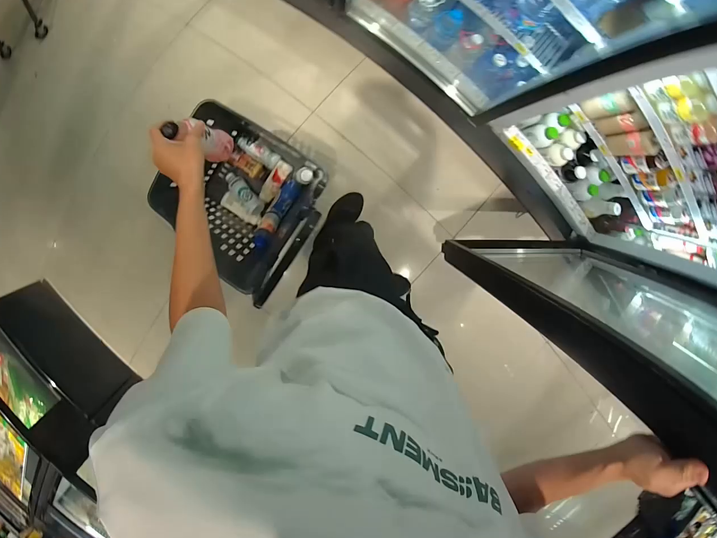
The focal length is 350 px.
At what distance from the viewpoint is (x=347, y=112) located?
1.45 meters

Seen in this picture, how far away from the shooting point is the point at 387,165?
1.50m

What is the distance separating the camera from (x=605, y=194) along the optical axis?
1.10m

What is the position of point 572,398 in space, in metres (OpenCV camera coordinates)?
(1.347, 0.780, 1.746)

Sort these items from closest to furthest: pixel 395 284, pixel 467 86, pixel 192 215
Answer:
pixel 192 215 < pixel 467 86 < pixel 395 284

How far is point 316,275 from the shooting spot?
5.058 ft

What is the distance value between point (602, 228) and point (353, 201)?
1.11 m

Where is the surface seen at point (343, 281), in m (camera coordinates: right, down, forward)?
(-0.062, 0.053, 1.477)

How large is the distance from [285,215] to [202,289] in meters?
0.97

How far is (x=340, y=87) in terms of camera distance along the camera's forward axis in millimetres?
1419

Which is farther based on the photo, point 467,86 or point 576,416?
point 576,416

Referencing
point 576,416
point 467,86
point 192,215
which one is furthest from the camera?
point 576,416

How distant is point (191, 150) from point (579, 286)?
4.926ft

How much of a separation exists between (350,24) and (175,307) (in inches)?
47.92

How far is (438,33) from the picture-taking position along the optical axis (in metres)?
1.01

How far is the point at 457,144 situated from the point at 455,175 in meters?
0.14

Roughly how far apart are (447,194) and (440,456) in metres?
1.40

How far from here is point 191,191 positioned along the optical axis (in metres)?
0.46

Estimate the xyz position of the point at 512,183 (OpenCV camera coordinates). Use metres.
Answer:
(0.695, -0.380, 1.413)

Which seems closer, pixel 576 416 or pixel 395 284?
pixel 395 284

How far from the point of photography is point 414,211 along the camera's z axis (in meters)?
1.57

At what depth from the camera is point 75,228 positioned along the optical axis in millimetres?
1602
